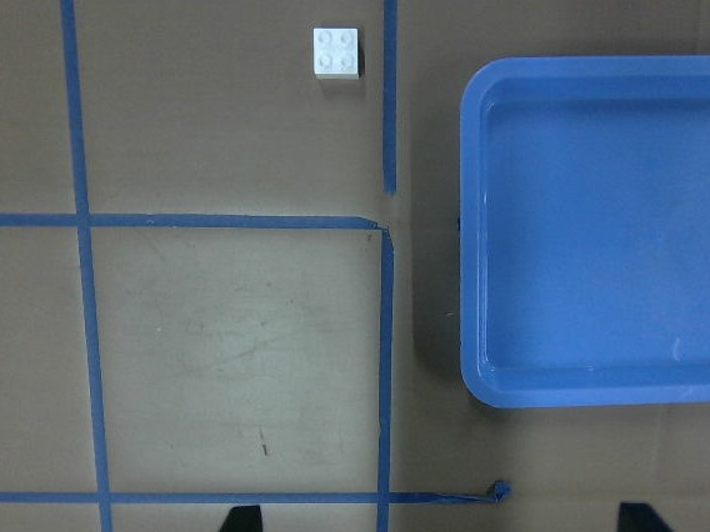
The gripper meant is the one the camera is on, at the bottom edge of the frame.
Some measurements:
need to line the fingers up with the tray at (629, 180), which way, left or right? right
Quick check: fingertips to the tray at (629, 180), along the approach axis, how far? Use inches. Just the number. 12.5
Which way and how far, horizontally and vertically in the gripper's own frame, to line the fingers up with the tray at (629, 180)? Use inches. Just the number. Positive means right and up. (6.8, 4.8)
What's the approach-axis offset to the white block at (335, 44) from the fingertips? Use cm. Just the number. 29.4
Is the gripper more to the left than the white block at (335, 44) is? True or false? false
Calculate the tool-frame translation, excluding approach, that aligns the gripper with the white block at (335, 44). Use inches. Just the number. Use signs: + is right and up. (-2.3, 8.7)
